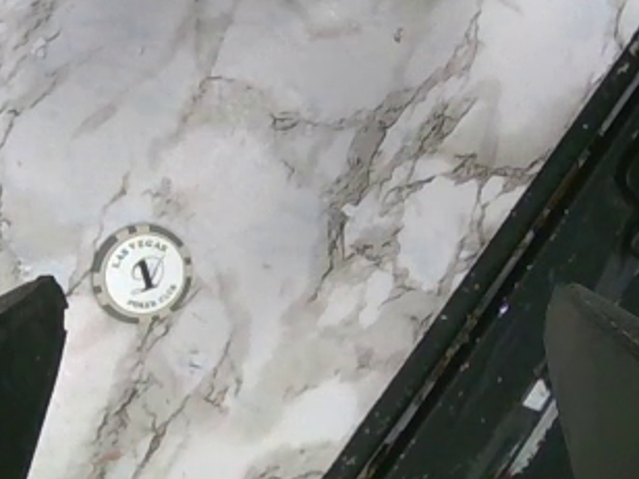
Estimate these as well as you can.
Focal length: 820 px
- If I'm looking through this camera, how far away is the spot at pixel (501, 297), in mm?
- It's roughly 417mm from the lens.
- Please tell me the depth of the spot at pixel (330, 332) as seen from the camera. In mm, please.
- 372mm or so.
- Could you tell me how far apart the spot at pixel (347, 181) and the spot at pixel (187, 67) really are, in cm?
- 8.8cm
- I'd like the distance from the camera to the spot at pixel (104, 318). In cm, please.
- It's about 32.5cm away.
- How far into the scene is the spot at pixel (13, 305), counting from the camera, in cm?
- Maybe 13.3cm.
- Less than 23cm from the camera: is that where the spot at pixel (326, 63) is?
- Nope
